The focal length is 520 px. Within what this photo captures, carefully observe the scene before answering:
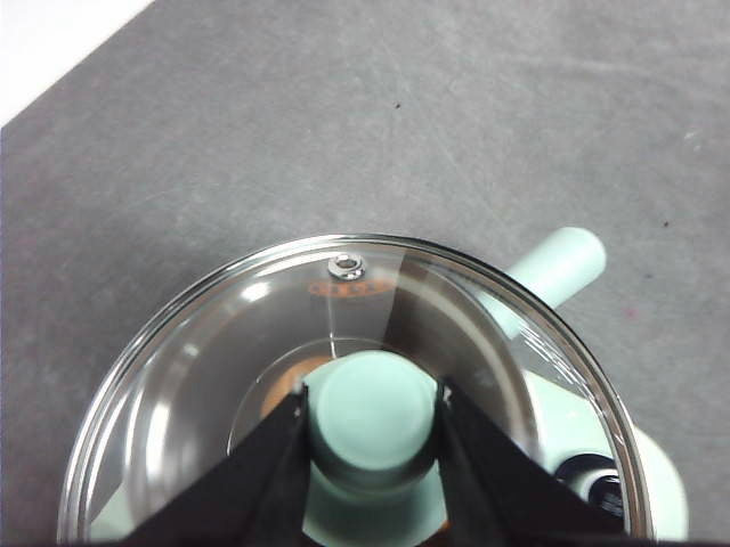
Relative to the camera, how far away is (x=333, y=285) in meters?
0.183

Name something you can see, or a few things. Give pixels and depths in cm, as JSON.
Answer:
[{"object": "knob", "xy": [373, 414], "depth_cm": 10.9}]

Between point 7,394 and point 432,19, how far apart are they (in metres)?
0.487

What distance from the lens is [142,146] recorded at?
444mm

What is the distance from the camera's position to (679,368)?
35.8cm

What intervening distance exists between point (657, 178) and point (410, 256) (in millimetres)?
340

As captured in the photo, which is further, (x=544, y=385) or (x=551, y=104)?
(x=551, y=104)

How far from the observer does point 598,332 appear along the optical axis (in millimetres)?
370

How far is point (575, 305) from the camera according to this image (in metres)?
0.379

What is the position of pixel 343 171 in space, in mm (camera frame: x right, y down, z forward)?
(-25, -86, 434)

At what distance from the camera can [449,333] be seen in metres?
0.180

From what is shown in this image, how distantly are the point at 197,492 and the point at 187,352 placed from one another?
92 millimetres

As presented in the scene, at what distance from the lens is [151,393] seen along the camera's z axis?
0.155 m

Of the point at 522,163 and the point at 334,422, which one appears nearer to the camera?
the point at 334,422

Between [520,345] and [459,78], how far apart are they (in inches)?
14.76

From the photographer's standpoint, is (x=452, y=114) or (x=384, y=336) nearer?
(x=384, y=336)

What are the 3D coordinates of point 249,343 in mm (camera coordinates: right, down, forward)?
(-41, 23, 173)

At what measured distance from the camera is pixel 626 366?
0.359 metres
